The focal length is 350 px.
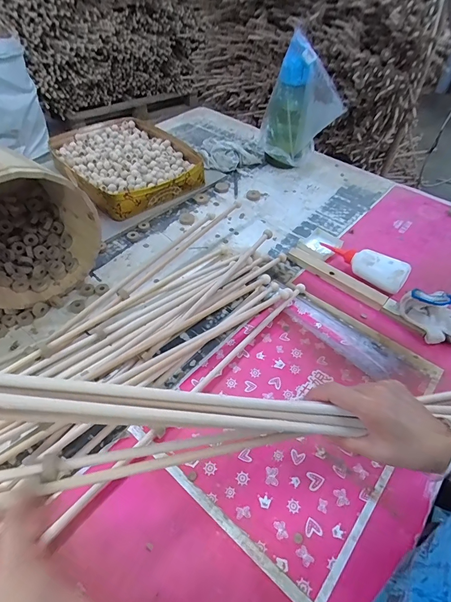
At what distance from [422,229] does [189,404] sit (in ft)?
2.40

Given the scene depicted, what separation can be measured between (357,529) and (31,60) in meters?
2.44

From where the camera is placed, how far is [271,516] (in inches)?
16.52

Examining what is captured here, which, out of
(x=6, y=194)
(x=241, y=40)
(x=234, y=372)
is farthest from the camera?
(x=241, y=40)

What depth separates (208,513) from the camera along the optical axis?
0.42 meters

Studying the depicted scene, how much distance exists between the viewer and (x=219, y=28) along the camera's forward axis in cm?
148.7

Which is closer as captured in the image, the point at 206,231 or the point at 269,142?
the point at 206,231

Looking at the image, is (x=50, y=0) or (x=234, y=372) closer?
(x=234, y=372)

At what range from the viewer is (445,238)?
793mm

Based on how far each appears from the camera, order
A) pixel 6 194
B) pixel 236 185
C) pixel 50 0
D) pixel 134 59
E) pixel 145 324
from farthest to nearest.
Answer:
pixel 134 59 → pixel 50 0 → pixel 236 185 → pixel 6 194 → pixel 145 324

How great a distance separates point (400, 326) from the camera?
616mm

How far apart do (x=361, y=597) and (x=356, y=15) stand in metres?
1.58

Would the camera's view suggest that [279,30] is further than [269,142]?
Yes

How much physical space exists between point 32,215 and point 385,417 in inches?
27.11

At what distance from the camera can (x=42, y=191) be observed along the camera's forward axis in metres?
0.69

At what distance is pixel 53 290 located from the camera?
635 millimetres

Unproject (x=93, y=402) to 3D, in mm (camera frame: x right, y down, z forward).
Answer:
(-114, 88, 303)

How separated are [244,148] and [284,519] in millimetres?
894

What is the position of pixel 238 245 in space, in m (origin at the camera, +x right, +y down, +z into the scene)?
(0.029, -0.120, 0.759)

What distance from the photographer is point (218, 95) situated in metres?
1.55

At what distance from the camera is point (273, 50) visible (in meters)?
1.37

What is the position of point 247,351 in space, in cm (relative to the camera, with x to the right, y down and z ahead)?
(3.7, 8.4, 58.0)

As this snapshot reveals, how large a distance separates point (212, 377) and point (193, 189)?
0.52m
